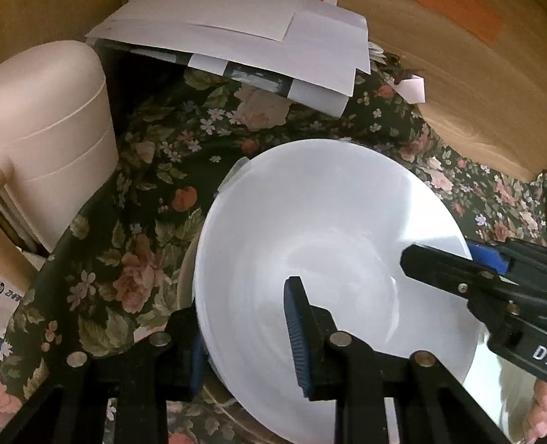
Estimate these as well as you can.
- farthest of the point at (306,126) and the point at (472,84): point at (472,84)
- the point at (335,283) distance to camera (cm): 14.5
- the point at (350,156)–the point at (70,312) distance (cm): 18.2
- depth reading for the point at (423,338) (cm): 13.0
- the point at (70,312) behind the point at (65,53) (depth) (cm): 3.5
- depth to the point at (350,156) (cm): 14.4
